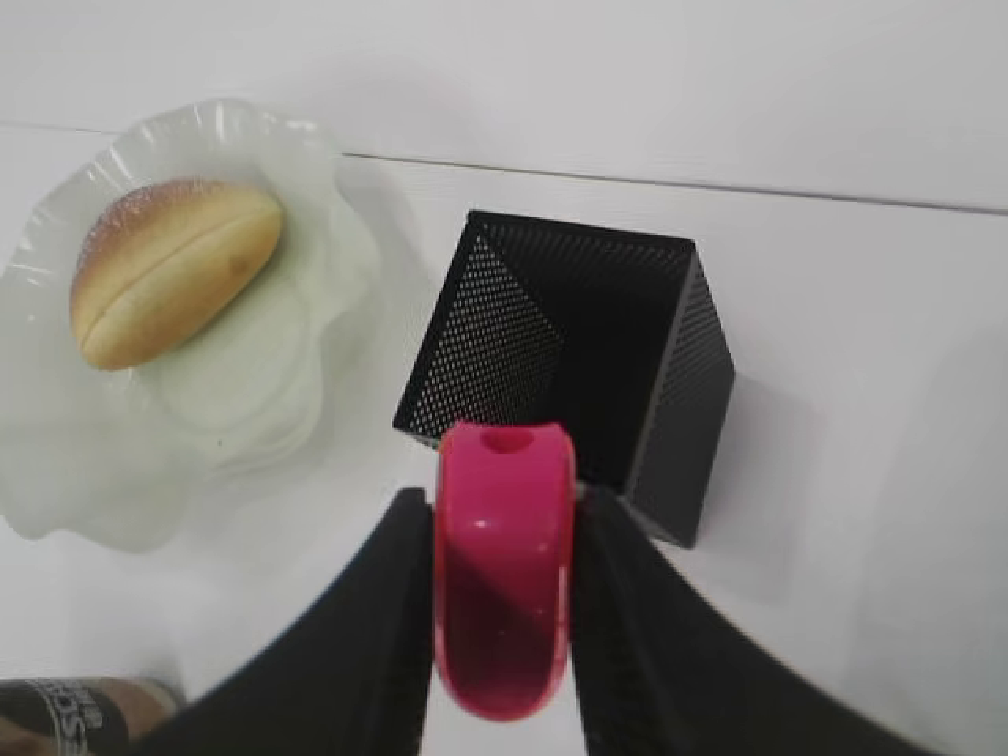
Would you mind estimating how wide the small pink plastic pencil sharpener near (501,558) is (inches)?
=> ~0.7 in.
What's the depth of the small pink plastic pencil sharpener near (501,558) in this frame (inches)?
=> ~4.0 in.
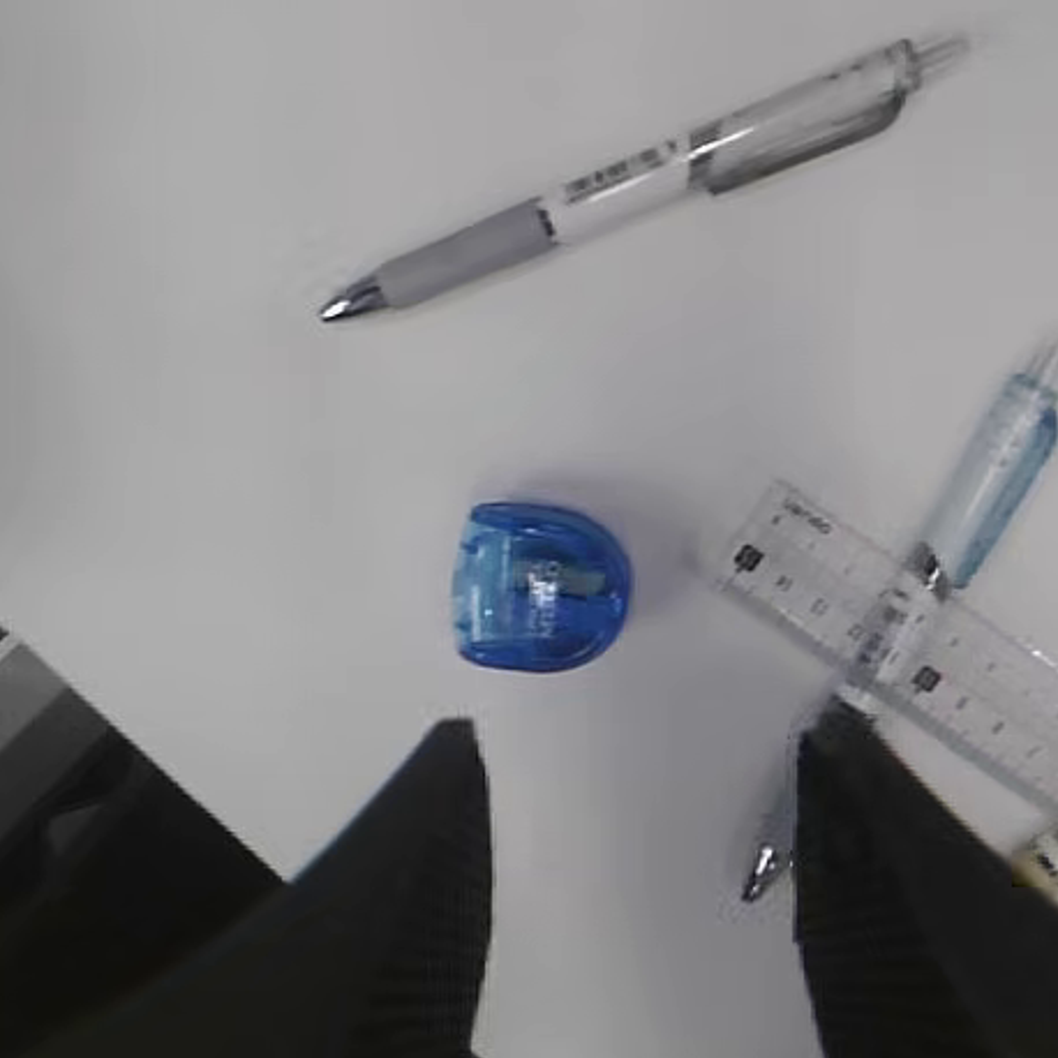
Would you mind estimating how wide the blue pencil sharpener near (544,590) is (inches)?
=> ~1.6 in.
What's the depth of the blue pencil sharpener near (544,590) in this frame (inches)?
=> ~9.9 in.
